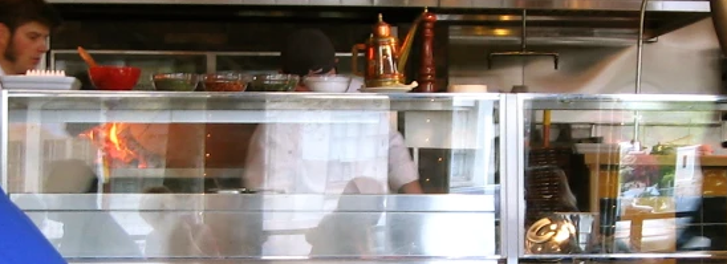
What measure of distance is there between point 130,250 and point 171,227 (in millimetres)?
123

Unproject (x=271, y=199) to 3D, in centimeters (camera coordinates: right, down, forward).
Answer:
(-25, 18, 365)

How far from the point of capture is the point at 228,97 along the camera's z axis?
143 inches

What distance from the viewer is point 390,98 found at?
3.67 metres

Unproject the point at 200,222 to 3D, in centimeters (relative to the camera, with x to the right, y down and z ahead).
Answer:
(-44, 24, 361)

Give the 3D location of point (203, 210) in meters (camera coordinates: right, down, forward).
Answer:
(-0.43, 0.21, 3.62)

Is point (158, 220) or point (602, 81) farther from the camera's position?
point (602, 81)

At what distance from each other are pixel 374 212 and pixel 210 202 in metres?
0.45

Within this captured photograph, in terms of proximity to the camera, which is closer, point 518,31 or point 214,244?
point 214,244

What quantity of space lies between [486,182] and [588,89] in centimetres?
381

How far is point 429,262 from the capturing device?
3.60 m

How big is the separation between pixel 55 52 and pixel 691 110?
3.89 m

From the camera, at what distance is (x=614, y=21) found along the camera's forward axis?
7.01 m

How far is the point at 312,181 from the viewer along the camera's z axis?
3688 millimetres

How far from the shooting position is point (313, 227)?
3.64m

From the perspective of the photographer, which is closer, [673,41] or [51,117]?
[51,117]

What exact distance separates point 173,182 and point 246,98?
0.98 feet

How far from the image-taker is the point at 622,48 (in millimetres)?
7304

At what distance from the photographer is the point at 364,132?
3.70 metres

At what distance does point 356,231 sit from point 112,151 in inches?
27.3

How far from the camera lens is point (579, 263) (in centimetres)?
365
